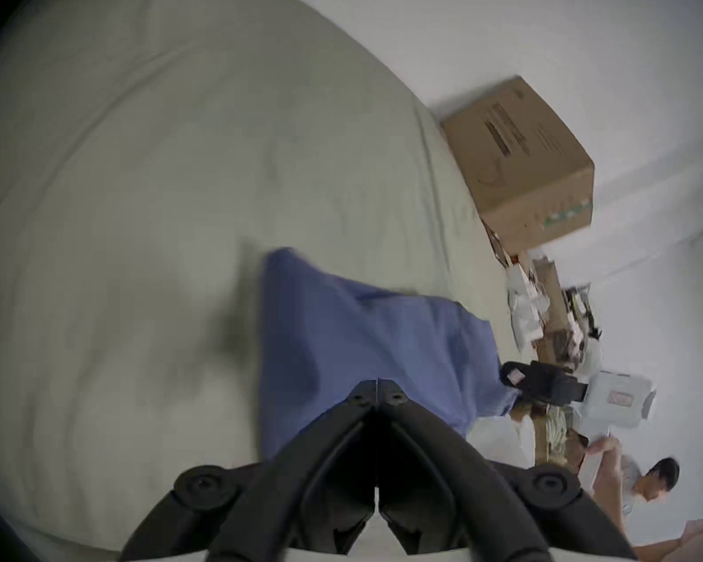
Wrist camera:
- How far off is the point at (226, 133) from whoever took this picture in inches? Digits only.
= 7.4
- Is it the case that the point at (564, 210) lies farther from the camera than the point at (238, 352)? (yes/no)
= yes
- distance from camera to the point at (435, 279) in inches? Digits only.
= 14.3
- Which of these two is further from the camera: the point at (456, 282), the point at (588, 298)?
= point at (588, 298)
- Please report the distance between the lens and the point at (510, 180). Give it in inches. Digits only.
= 30.0
